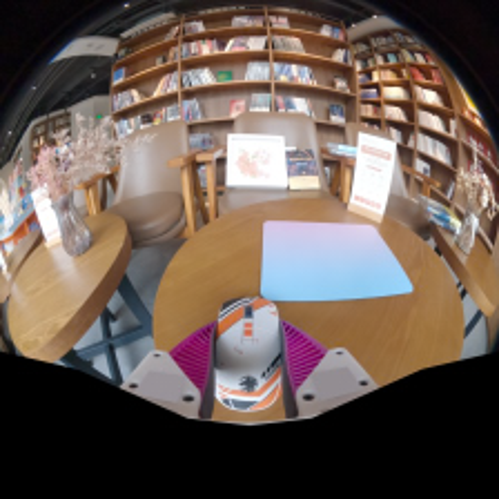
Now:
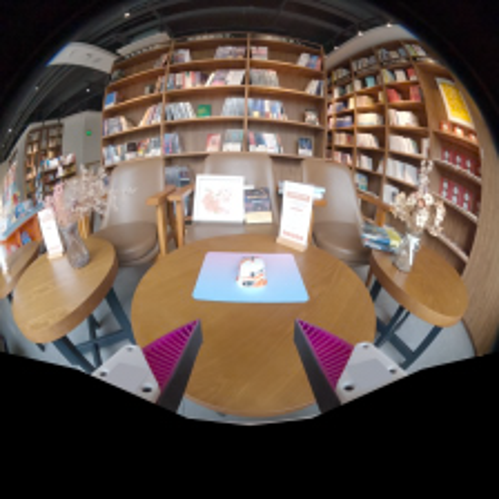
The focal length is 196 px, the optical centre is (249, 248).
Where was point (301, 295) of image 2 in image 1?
[404, 282]
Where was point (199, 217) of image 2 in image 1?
[233, 182]
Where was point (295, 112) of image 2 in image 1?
[323, 79]
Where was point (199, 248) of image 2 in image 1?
[251, 215]
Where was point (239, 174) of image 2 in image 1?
[278, 134]
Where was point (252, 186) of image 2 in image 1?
[294, 147]
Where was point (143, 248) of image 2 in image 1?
[165, 222]
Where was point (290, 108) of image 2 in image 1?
[318, 74]
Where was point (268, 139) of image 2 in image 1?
[298, 103]
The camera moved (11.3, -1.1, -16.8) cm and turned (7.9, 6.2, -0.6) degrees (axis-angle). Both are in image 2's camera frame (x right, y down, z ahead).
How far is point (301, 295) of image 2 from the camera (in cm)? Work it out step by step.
Match in image 1: (404, 282)
Lens distortion: too large to triangulate
Depth by eye ≈ 42.8 cm
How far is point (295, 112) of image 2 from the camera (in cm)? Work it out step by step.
Match in image 1: (323, 79)
Lens distortion: too large to triangulate
Depth by eye ≈ 181.8 cm
